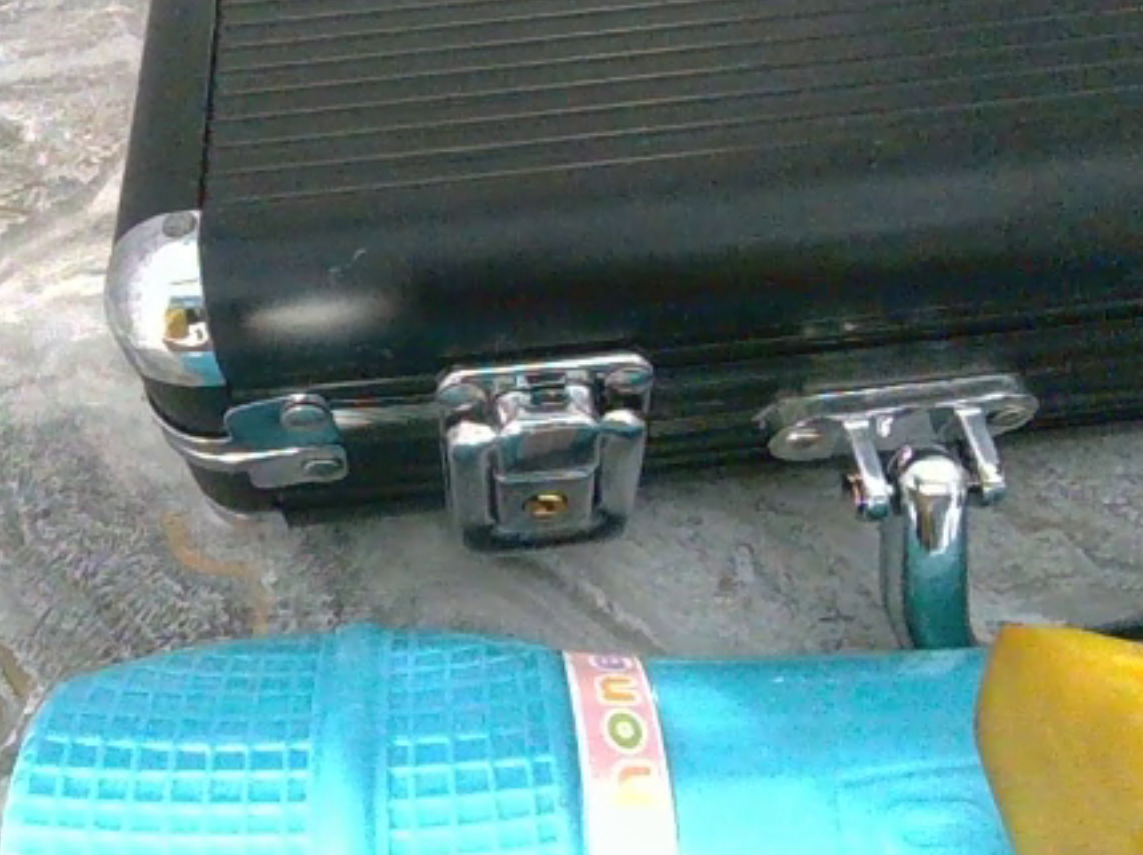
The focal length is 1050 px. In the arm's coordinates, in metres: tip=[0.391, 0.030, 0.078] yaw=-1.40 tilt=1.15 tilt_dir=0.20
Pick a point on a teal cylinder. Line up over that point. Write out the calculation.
Teal cylinder: at (366, 765)
Going straight down, the gripper lands at: (456, 761)
Error right in the image: about -0.009 m
Error up in the image: about 0.000 m
Image right, in the arm's axes = (cos(yaw), sin(yaw)) = (cos(-1.40), sin(-1.40)) = (0.170, -0.985)
Image up, in the arm's axes = (-sin(yaw), cos(yaw)) = (0.985, 0.170)
Move = error right * image right + error up * image up = -0.009 * (0.170, -0.985) + 0.000 * (0.985, 0.170) = (-0.002, 0.009) m
Goal = tip + move = (0.391, 0.030) + (-0.002, 0.009) = (0.389, 0.039) m
Distance to move = sqrt((-0.002)^2 + 0.009^2) = 0.009 m
Lined up before the move (within 0.02 m)? 0.009 < 0.02, so yes
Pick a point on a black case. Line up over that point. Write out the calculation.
Black case: at (712, 6)
Going straight down, the gripper lands at: (456, 761)
Error right in the image: about 0.037 m
Error up in the image: about 0.092 m
Image right, in the arm's axes = (cos(yaw), sin(yaw)) = (cos(-1.40), sin(-1.40)) = (0.170, -0.985)
Image up, in the arm's axes = (-sin(yaw), cos(yaw)) = (0.985, 0.170)
Move = error right * image right + error up * image up = 0.037 * (0.170, -0.985) + 0.092 * (0.985, 0.170) = (0.097, -0.021) m
Goal = tip + move = (0.391, 0.030) + (0.097, -0.021) = (0.488, 0.009) m
Distance to move = sqrt(0.097^2 + (-0.021)^2) = 0.099 m
Lined up before the move (within 0.02 m)? 0.099 >= 0.02, so no
